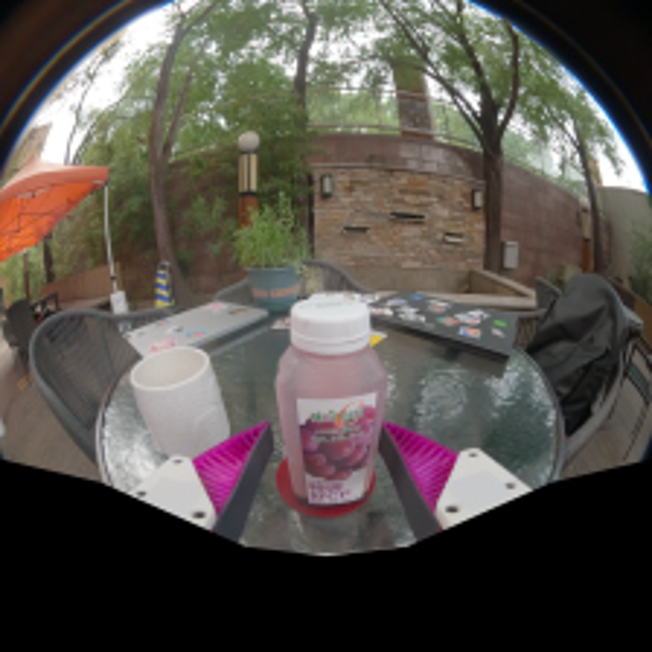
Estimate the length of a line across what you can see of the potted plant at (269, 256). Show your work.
True size ≈ 17.7 cm
Endpoints: (243, 267), (305, 242)
Apparent size = √((305 − 243)² + (267 − 242)²) = 67 px
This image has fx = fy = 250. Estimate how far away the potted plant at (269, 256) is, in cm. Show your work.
Distance from the camera = focal length × true size / apparent size = 250 × 17.7 / 67 = 66.0 cm
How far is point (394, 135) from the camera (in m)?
2.61
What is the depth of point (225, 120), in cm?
212.6
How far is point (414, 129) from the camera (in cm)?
255.7
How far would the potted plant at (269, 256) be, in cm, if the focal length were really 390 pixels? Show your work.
Distance from the camera = focal length × true size / apparent size = 390 × 17.7 / 67 = 103.0 cm
